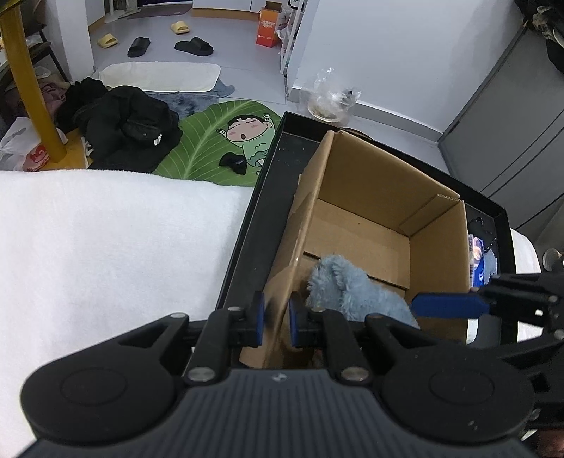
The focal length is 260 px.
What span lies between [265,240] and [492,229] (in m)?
0.404

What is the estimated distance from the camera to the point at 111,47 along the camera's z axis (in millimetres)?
1165

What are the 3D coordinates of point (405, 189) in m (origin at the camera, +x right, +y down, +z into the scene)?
(0.128, -0.046, 0.239)

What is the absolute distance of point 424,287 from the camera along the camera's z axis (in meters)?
0.236

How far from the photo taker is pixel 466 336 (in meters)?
0.158

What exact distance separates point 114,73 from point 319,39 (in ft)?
3.544

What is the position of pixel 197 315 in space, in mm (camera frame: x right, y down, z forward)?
(-73, 72, 220)

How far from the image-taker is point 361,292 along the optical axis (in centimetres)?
17.1

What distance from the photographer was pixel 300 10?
0.888m

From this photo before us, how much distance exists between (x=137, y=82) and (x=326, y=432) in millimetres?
1433

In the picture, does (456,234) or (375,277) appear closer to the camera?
(456,234)

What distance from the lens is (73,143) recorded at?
0.749m

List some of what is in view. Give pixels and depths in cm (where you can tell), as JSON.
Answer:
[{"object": "black tray", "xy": [247, 247], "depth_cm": 25.3}, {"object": "fluffy blue plush toy", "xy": [345, 282], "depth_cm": 18.2}, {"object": "yellow pole", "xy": [32, 92]}, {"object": "open cardboard box", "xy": [381, 197], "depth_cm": 25.9}, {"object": "plastic bag", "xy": [331, 99], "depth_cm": 97.4}, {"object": "green leaf mat", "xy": [219, 141], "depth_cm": 91.4}]

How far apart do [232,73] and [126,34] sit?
1.146 m

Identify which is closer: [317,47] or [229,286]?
[229,286]

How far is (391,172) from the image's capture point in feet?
0.751

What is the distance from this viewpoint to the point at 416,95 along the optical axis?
1.045m

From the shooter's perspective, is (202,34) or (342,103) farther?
(202,34)
